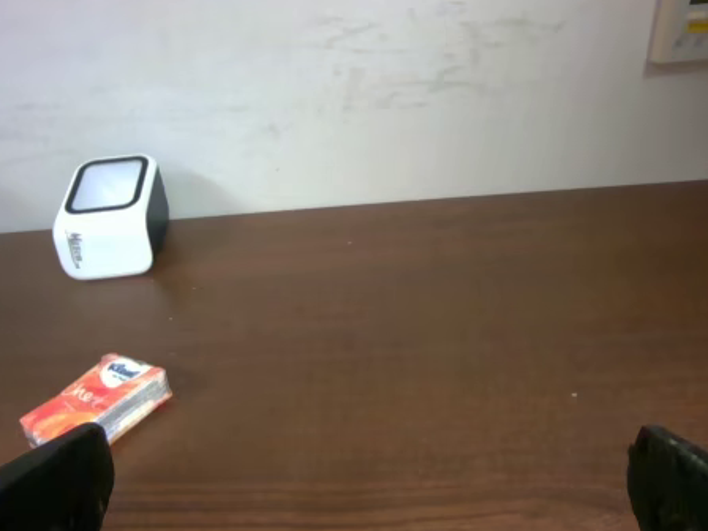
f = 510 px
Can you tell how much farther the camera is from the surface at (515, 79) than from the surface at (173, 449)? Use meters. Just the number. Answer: 0.244
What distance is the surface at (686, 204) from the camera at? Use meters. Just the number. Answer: 0.567
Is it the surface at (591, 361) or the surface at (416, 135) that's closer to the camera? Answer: surface at (591, 361)
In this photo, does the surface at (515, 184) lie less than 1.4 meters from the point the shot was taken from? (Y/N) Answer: Y
